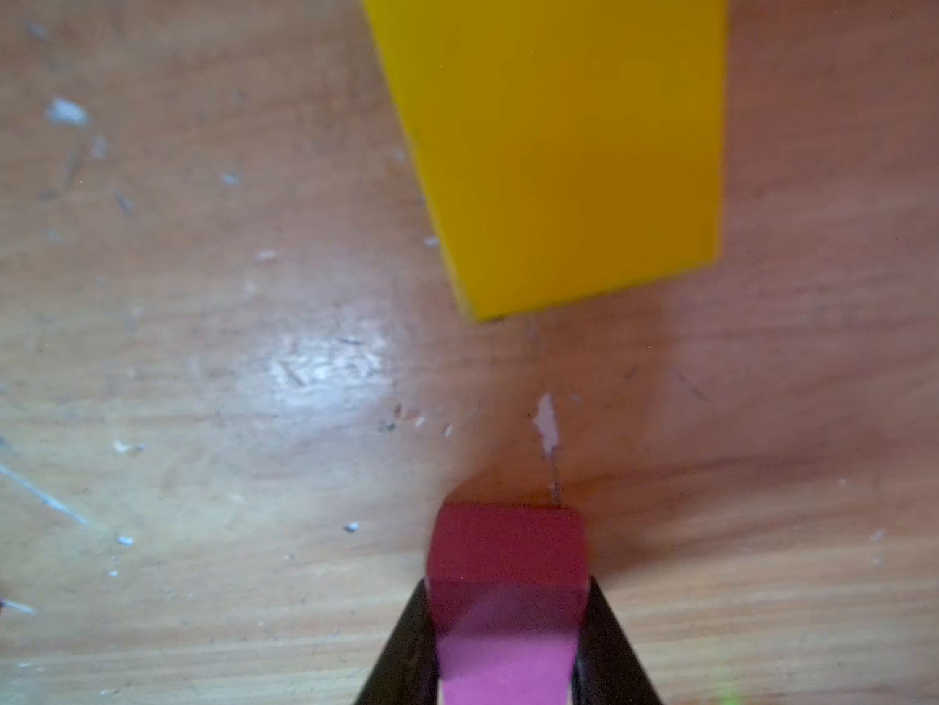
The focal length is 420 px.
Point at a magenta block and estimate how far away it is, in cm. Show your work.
Pixel: (505, 570)
Edges: (432, 615), (581, 621)
Size in pixels = sqrt((581 - 432)**2 + (621 - 615)**2) = 149 px
Physical size ~ 2.8 cm
Distance = focal length * physical size / size in pixels = 420 * 2.8 / 149 = 7.9 cm
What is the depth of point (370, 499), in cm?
8.5
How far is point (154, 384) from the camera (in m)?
0.072
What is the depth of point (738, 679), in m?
0.121
